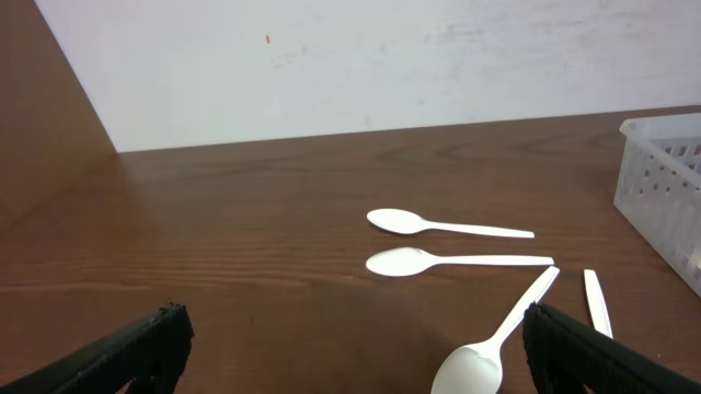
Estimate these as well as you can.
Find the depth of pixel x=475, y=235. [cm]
35.9 cm
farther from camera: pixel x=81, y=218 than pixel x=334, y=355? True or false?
true
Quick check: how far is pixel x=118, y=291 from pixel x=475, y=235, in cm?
36.6 cm
